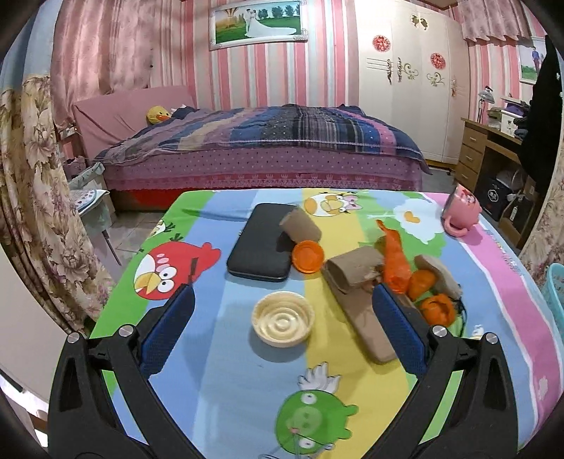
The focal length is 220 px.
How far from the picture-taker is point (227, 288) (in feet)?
0.815

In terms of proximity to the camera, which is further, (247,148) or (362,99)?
(362,99)

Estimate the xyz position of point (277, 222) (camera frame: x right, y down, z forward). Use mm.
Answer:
(-7, -3, 329)

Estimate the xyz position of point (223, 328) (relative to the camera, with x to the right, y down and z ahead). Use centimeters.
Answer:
(-6.1, 10.8, 20.4)

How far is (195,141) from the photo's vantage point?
1074 millimetres

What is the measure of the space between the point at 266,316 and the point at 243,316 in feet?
0.097

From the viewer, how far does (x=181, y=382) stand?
0.484 feet

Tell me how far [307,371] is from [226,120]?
157.2cm

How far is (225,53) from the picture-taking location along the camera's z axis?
2.234 m

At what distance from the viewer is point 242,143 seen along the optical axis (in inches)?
40.49

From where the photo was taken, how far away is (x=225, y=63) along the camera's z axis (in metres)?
2.324

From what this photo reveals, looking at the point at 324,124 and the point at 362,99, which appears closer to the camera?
the point at 324,124

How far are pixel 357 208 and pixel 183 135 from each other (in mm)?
1184

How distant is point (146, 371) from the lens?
52 millimetres

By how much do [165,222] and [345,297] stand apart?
1.094 feet

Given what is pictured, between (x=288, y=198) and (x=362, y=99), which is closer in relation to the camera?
(x=288, y=198)

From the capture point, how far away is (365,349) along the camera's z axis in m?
0.176

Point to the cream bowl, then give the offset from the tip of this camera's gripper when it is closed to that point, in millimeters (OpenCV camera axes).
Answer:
(283, 320), offset (1, 59, 71)
